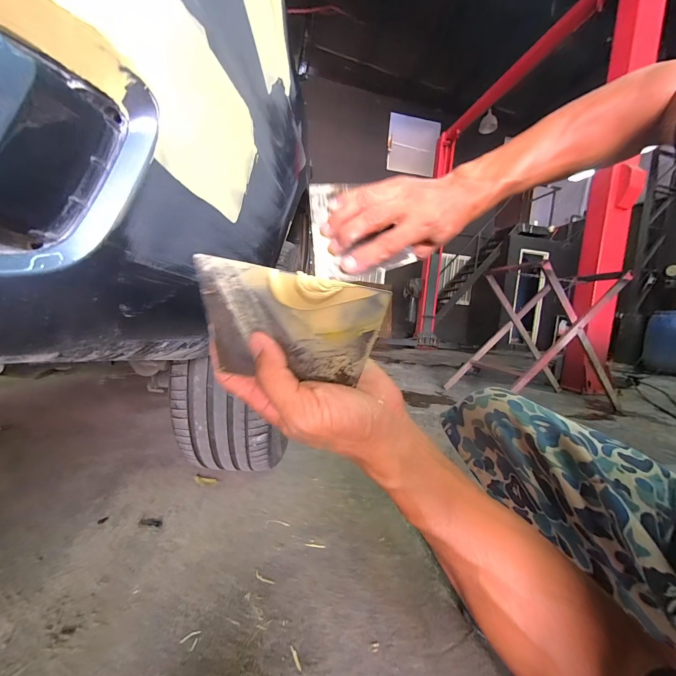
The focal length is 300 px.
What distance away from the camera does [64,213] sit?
0.243 meters

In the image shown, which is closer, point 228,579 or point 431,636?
point 431,636

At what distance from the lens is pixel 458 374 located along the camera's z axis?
248.9cm

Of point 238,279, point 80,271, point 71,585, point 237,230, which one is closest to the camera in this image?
point 238,279

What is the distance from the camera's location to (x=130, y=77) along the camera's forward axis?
24.1 centimetres

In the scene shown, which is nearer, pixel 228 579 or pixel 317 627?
pixel 317 627

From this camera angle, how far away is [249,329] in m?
0.206

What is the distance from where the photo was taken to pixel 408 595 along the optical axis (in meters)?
0.578

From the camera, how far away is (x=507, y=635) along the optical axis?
203mm

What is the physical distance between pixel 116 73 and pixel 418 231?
0.278 metres

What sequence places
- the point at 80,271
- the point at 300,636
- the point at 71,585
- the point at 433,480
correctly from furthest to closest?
the point at 71,585, the point at 300,636, the point at 80,271, the point at 433,480

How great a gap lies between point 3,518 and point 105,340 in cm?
72.5

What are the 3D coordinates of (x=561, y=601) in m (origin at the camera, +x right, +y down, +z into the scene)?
(0.150, 0.177, 0.201)

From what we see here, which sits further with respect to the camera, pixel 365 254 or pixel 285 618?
pixel 285 618

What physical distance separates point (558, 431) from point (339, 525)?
21.04 inches

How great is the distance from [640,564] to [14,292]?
24.40 inches

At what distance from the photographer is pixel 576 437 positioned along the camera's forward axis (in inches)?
17.22

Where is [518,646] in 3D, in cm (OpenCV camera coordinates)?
(12.0, 20.5, 19.9)

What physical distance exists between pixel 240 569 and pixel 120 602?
19.8cm

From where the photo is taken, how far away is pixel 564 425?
452 millimetres

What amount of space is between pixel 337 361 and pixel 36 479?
1098 millimetres

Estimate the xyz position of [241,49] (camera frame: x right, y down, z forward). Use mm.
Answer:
(-122, -366, 380)

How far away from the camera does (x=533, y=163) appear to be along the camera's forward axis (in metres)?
0.318
